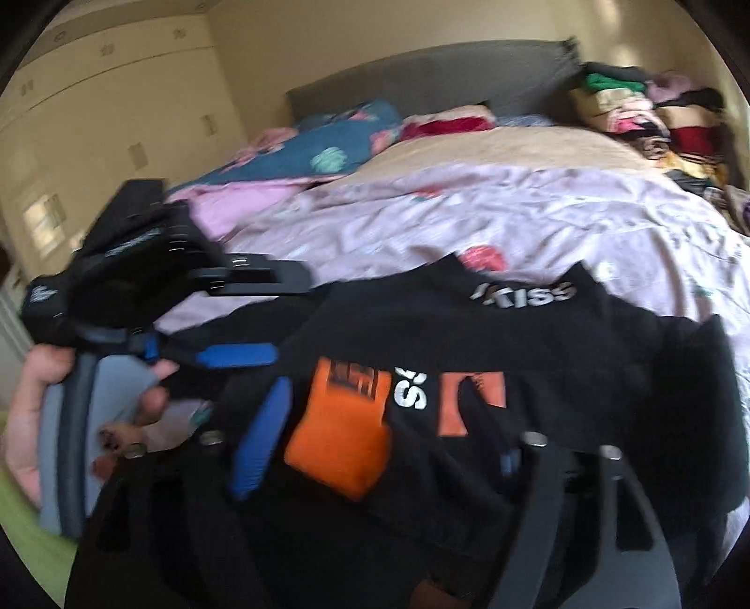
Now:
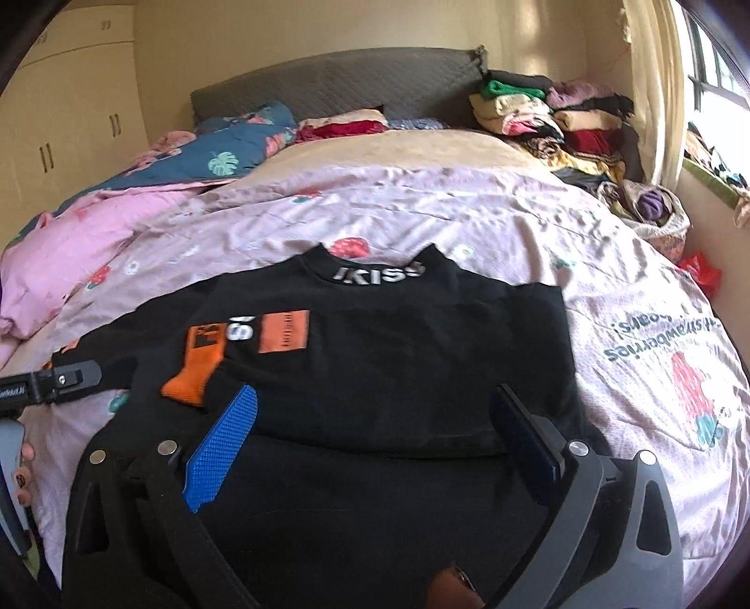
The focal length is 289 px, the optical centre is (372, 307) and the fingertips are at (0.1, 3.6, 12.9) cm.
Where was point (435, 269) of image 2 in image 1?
[586, 293]
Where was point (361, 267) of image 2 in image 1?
[502, 285]
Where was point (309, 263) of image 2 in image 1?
[441, 276]
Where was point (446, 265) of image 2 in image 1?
[597, 288]
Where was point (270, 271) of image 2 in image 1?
[394, 282]
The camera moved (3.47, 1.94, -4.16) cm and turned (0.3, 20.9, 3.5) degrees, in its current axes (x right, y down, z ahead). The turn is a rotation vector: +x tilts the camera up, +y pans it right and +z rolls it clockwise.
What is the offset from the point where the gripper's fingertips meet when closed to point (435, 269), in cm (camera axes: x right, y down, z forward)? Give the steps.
Same point in image 1: (586, 293)
Lens distortion: too large to triangulate
Depth by eye ≈ 28.9 cm
Right of the camera ≈ 6.5 cm
Down from the camera ≈ -3.9 cm
From the fingertips = (right, down, depth) - fingertips = (6.5, -3.9, 28.9) - (0.1, 3.6, 12.9) = (6.4, -7.5, 16.0) cm
Between the fingers? no
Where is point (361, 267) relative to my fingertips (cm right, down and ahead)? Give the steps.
Same point in image 1: (502, 285)
Lens distortion: too large to triangulate
Depth by eye ≈ 30.4 cm
Right of the camera = (x - centre x) × depth / focal length = (361 - 372) × 30.4 / 289 = -1.2 cm
Down from the camera = (y - centre y) × depth / focal length = (267 - 307) × 30.4 / 289 = -4.2 cm
From the fingertips = (right, down, depth) - fingertips = (-1.2, -4.2, 30.4) - (0.1, 3.6, 12.9) = (-1.3, -7.8, 17.5) cm
Between the fingers? no
